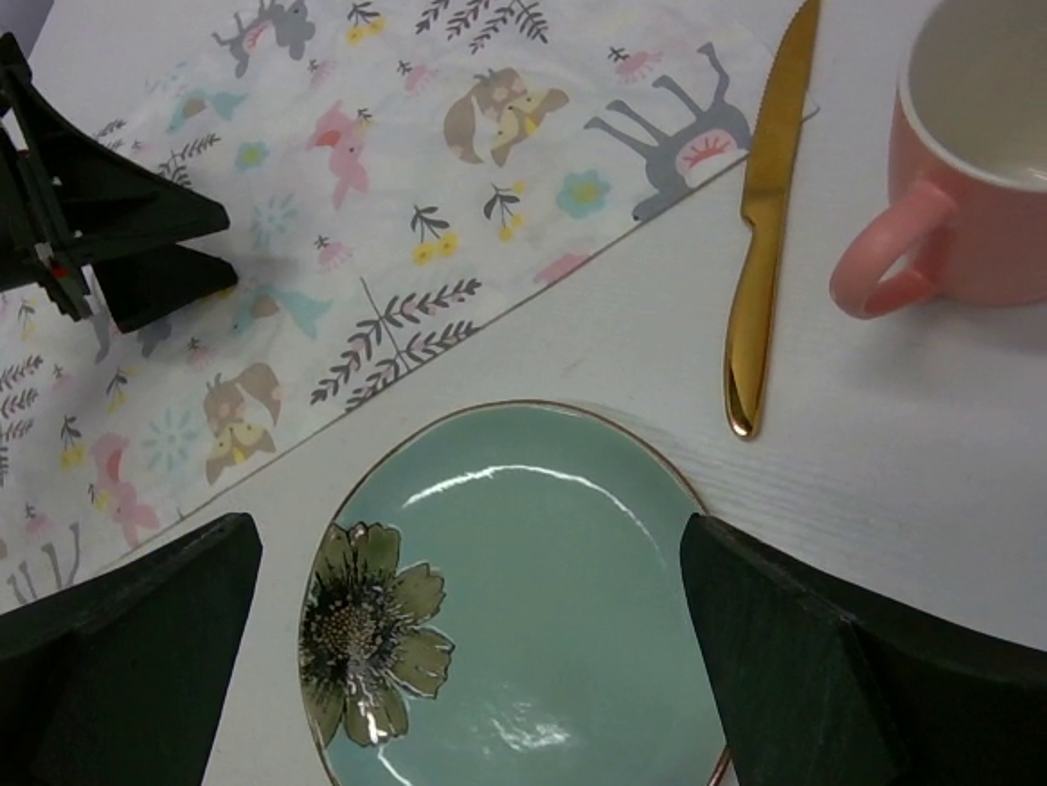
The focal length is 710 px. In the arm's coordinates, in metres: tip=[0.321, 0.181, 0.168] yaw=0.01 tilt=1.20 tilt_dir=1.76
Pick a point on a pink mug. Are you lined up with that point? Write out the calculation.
Pink mug: pixel (965, 220)
Where the gripper would land if lowered straight down: (639, 590)
Offset right in the image ≈ 0.119 m
Offset up in the image ≈ 0.095 m
Image right, in the arm's axes = (cos(yaw), sin(yaw)) = (cos(0.01), sin(0.01)) = (1.000, 0.010)
Image up, in the arm's axes = (-sin(yaw), cos(yaw)) = (-0.010, 1.000)
Move = offset right × image right + offset up × image up = 0.119 × (1.000, 0.010) + 0.095 × (-0.010, 1.000) = (0.118, 0.096) m
New position = tip + move = (0.321, 0.181) + (0.118, 0.096) = (0.439, 0.277) m
Length of the move = √(0.118² + 0.096²) = 0.152 m
Lined up (within 0.02 m)? 0.152 ≥ 0.02, so no
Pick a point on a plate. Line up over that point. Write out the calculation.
Plate: pixel (510, 702)
Where the gripper would land if lowered straight down: (639, 590)
Offset right in the image ≈ -0.057 m
Offset up in the image ≈ -0.044 m
Image right, in the arm's axes = (cos(yaw), sin(yaw)) = (cos(0.01), sin(0.01)) = (1.000, 0.010)
Image up, in the arm's axes = (-sin(yaw), cos(yaw)) = (-0.010, 1.000)
Move = offset right × image right + offset up × image up = -0.057 × (1.000, 0.010) + (-0.044) × (-0.010, 1.000) = (-0.057, -0.045) m
New position = tip + move = (0.321, 0.181) + (-0.057, -0.045) = (0.264, 0.136) m
Length of the move = √((-0.057)² + (-0.045)²) = 0.073 m
Lined up before the move (within 0.02 m)? 0.073 ≥ 0.02, so no
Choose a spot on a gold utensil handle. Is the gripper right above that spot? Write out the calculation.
Gold utensil handle: pixel (752, 306)
Where the gripper would land if lowered straight down: (639, 590)
Offset right in the image ≈ 0.057 m
Offset up in the image ≈ 0.115 m
Image right, in the arm's axes = (cos(yaw), sin(yaw)) = (cos(0.01), sin(0.01)) = (1.000, 0.010)
Image up, in the arm's axes = (-sin(yaw), cos(yaw)) = (-0.010, 1.000)
Move = offset right × image right + offset up × image up = 0.057 × (1.000, 0.010) + 0.115 × (-0.010, 1.000) = (0.056, 0.116) m
New position = tip + move = (0.321, 0.181) + (0.056, 0.116) = (0.377, 0.297) m
Length of the move = √(0.056² + 0.116²) = 0.129 m
Lined up (within 0.02 m)? 0.129 ≥ 0.02, so no
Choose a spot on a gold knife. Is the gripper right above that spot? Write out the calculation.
Gold knife: pixel (781, 112)
Where the gripper would land if lowered straight down: (639, 590)
Offset right in the image ≈ 0.081 m
Offset up in the image ≈ 0.207 m
Image right, in the arm's axes = (cos(yaw), sin(yaw)) = (cos(0.01), sin(0.01)) = (1.000, 0.010)
Image up, in the arm's axes = (-sin(yaw), cos(yaw)) = (-0.010, 1.000)
Move = offset right × image right + offset up × image up = 0.081 × (1.000, 0.010) + 0.207 × (-0.010, 1.000) = (0.079, 0.208) m
New position = tip + move = (0.321, 0.181) + (0.079, 0.208) = (0.400, 0.389) m
Length of the move = √(0.079² + 0.208²) = 0.222 m
Lined up (within 0.02 m)? 0.222 ≥ 0.02, so no
